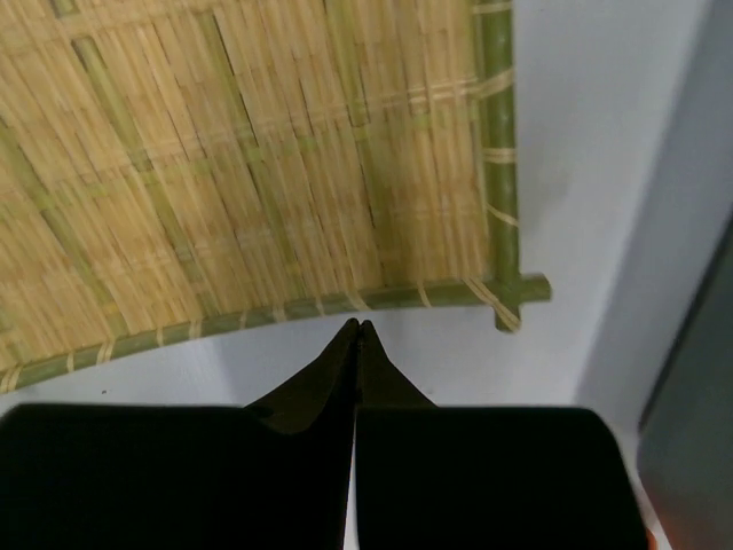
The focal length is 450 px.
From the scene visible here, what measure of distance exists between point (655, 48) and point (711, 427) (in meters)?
0.148

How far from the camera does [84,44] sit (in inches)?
4.65

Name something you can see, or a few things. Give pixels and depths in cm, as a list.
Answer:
- mat (229, 172): 14.0 cm

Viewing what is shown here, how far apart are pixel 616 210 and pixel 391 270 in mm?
83

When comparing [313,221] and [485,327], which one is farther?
[485,327]

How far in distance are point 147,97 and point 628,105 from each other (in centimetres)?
14.4

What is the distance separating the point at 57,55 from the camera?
0.391ft

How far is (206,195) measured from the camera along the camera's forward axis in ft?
0.473

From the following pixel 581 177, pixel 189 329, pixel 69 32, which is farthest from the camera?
pixel 189 329

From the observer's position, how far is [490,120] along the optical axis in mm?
133

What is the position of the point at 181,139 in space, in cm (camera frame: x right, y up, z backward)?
(-5.8, 4.0, -13.4)

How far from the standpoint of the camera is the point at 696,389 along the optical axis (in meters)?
0.187

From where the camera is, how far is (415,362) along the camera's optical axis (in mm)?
193

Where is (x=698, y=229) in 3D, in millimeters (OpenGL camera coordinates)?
(119, 16, -165)

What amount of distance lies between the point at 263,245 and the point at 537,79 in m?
0.102

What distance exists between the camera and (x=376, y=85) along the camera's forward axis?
0.423ft

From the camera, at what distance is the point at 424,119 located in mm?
135

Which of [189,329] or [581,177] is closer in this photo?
[581,177]
